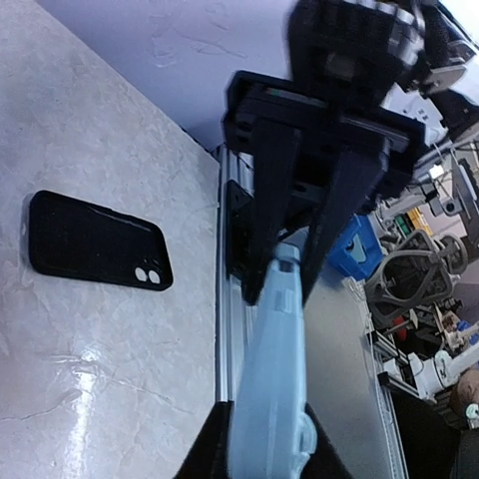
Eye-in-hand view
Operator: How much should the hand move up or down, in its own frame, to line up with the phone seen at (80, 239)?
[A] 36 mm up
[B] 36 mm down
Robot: [B] 36 mm down
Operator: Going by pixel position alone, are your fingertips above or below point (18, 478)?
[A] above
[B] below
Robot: [A] above
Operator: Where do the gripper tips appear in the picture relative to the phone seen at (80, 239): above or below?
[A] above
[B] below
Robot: [B] below
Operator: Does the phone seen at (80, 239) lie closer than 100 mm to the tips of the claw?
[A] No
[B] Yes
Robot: [A] No
